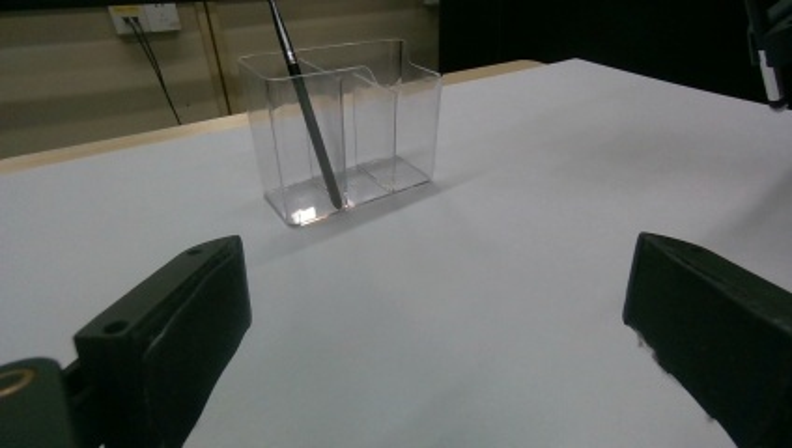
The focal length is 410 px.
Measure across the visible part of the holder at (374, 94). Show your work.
Real span ≈ 13.0 cm
Opposite edges: (255, 144), (437, 112)
Apparent span = √((437 - 255)² + (144 - 112)²) = 185 px
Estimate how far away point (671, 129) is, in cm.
44.0
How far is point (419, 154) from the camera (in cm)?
31.0
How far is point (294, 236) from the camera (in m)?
0.272
